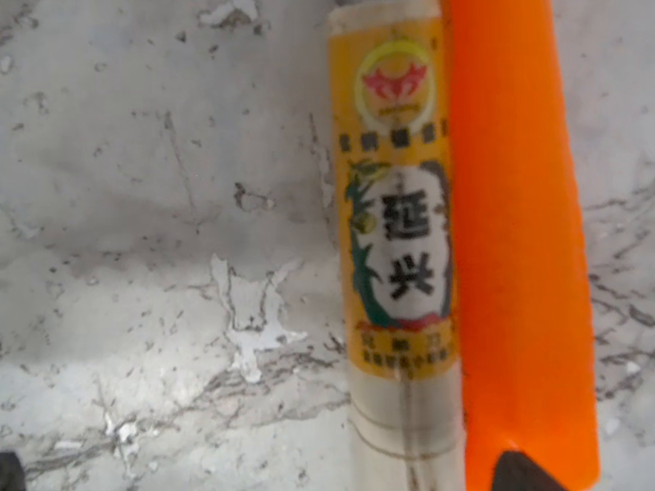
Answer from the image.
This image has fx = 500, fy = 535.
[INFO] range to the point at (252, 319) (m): 0.12
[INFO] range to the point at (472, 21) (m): 0.10
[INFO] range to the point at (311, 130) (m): 0.11
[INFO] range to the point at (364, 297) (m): 0.10
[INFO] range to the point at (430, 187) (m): 0.10
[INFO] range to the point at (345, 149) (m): 0.10
